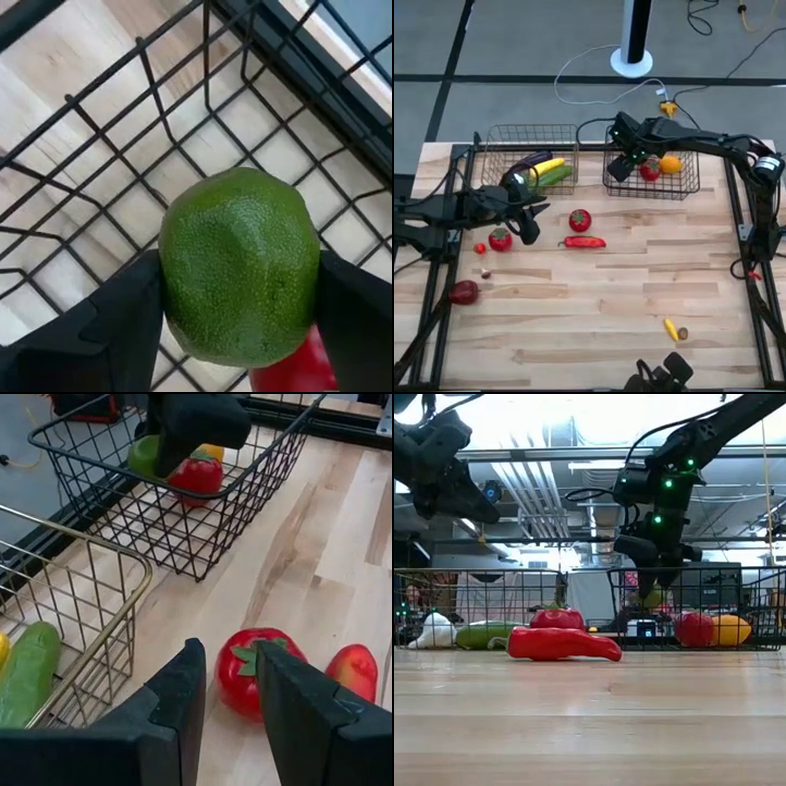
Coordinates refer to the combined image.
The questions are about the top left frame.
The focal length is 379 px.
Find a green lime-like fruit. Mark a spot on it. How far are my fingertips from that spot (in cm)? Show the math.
Where the fingertips would meet: at (246, 269), depth ≈ 10.9 cm
Green lime-like fruit: at (239, 265), depth ≈ 8.6 cm
Forward = object depth - fingertip depth = 8.6 - 10.9 = -2.3 cm
Right of the fingertips ≈ -0.4 cm
Down from the fingertips ≈ -0.5 cm
Straight-line distance = sqrt(forward^2 + right^2 + down^2) = sqrt((-2.3)^2 + (-0.4)^2 + (-0.5)^2) = 2.4 cm
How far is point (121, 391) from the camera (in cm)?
6.7
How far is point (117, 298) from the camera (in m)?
0.075
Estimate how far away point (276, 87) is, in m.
0.202
